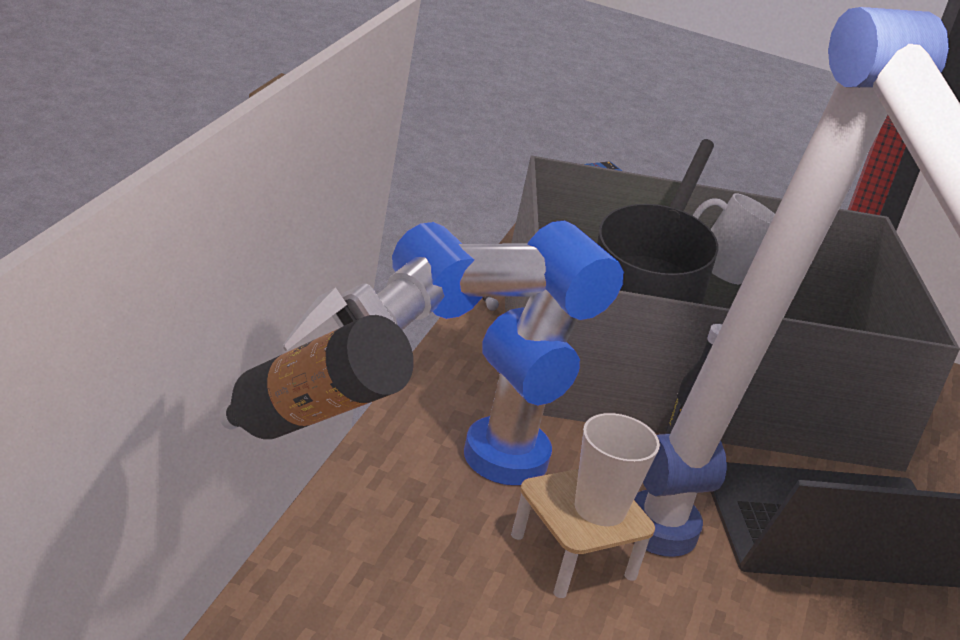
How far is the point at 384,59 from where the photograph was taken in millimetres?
2238

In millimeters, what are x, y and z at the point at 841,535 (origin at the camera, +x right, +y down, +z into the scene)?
(446, 266, 1647)

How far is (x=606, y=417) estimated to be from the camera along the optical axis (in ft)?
5.28

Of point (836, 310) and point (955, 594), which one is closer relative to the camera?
point (955, 594)

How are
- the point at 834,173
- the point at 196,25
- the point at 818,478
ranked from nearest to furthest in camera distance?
the point at 834,173 < the point at 818,478 < the point at 196,25

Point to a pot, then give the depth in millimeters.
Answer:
(664, 242), 1985 millimeters

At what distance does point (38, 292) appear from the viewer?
1.43m

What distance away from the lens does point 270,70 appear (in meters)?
5.10

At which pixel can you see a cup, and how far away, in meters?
(609, 474), 1.554 meters

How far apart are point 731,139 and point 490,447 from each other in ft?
12.54

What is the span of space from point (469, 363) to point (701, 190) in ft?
1.62

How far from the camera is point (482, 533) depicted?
1.68 metres

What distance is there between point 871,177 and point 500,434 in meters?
2.39

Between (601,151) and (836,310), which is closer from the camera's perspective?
(836,310)

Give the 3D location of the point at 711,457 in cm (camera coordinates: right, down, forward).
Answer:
(28.8, 17.1, 166.0)

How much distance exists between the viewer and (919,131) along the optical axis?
1.22 metres

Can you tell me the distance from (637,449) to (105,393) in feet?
2.16

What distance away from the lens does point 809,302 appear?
2.28m

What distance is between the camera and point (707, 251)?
1.93 m
